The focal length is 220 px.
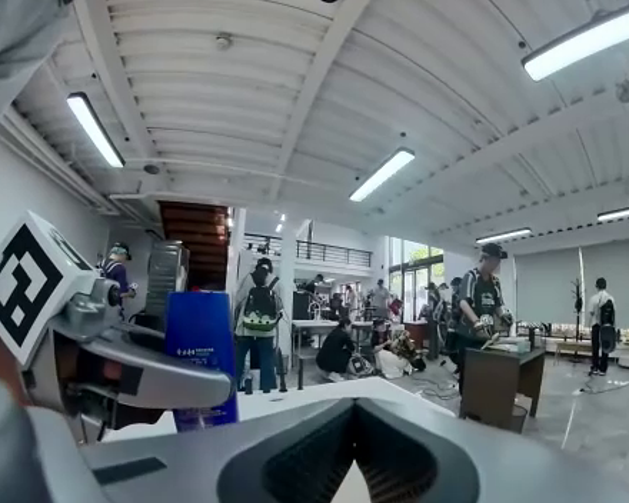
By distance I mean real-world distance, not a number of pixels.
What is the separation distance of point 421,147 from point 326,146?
3.658ft

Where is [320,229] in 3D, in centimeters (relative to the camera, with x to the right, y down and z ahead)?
(16.1, -58.7, 573.7)

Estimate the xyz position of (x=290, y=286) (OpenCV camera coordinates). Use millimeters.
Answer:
(-402, 576, 3590)

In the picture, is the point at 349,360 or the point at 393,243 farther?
the point at 393,243

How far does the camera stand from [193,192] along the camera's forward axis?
11.157ft

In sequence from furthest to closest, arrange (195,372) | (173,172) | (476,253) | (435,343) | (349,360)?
(476,253) → (435,343) → (173,172) → (349,360) → (195,372)

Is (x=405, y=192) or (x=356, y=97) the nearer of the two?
(x=356, y=97)

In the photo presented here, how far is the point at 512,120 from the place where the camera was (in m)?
1.482

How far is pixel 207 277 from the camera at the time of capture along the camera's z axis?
420.6cm

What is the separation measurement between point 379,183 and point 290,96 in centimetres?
137.9

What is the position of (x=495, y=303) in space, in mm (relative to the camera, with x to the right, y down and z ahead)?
(1702, 444, 1556)

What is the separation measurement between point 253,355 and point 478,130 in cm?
370.2

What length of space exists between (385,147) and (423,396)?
3.066 m

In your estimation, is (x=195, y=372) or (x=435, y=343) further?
(x=435, y=343)

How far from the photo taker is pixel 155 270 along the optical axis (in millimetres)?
3216

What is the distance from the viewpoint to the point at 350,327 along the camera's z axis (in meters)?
3.144

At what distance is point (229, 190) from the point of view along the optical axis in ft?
11.665

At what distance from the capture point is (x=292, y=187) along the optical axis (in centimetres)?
360.4

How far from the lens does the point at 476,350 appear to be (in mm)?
1294

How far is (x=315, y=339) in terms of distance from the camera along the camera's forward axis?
13.076 ft

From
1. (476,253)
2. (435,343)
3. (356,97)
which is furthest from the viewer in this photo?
(476,253)

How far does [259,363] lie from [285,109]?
9.461 ft

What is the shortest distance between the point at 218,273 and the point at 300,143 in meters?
2.992
